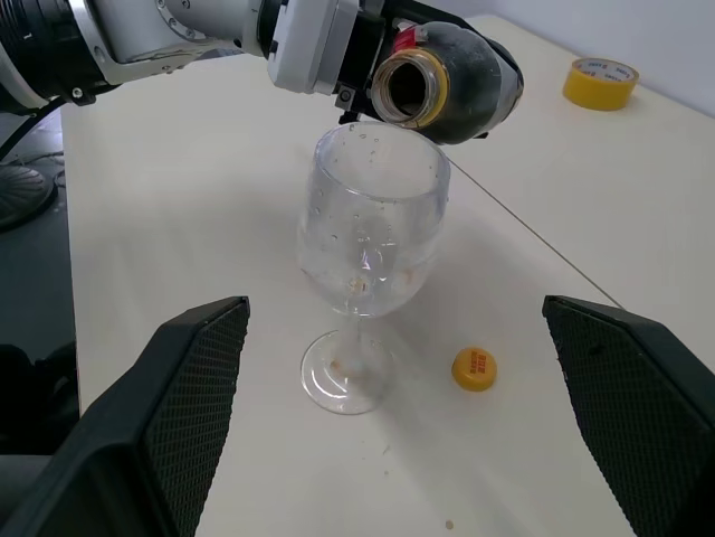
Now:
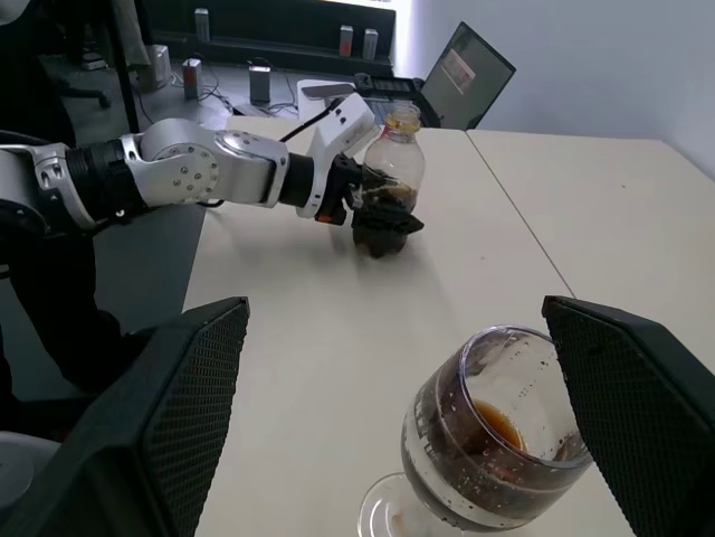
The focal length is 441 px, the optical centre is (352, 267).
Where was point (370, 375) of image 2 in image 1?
[279, 268]
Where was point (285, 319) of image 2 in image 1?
[183, 248]
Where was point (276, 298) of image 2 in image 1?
[168, 233]
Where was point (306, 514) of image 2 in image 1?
[253, 393]
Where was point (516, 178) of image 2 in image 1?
hidden
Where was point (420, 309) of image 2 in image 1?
hidden
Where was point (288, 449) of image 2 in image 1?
hidden
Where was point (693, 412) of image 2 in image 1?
on the gripper
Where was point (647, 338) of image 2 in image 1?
on the gripper
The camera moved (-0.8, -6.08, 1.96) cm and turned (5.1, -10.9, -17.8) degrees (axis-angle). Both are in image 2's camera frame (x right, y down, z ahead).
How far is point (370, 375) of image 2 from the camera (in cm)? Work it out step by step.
In image 1: (279, 268)
Lens distortion: small
Without the rotation = (279, 268) rotated by (-5.1, 10.9, 17.8) degrees = (359, 297)
Parallax in y = 297 - 375 = -78 px
Pixels from centre = 297 - 267 = 30 px
Depth = (focal length * move down - pixels from centre * move ahead) / parallax = (441 * (-6.08) - 30 * 1.96) / (-78) = (-2681.28 - 58.8) / (-78) = -2740.08 / (-78) = 35.1 cm
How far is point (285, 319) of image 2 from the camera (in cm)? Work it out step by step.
In image 1: (183, 248)
Lens distortion: small
Without the rotation = (183, 248) rotated by (-5.1, 10.9, 17.8) degrees = (280, 251)
Parallax in y = 251 - 319 = -68 px
Pixels from centre = 251 - 267 = -16 px
Depth = (focal length * move down - pixels from centre * move ahead) / parallax = (441 * (-6.08) - (-16) * 1.96) / (-68) = (-2681.28 - (-31.36)) / (-68) = -2649.92 / (-68) = 39.0 cm
